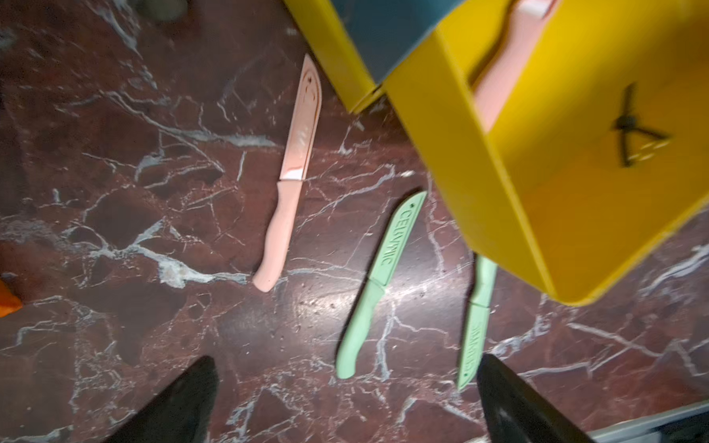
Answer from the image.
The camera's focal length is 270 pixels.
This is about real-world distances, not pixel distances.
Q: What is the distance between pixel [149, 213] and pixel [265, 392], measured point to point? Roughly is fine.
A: 0.17 meters
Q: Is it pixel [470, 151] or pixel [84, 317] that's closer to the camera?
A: Pixel [470, 151]
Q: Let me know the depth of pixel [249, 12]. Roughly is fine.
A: 0.18 meters
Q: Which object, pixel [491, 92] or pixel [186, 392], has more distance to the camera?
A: Pixel [491, 92]
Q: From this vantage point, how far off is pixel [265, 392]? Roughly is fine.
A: 0.24 meters
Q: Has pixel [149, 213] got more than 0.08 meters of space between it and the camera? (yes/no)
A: Yes
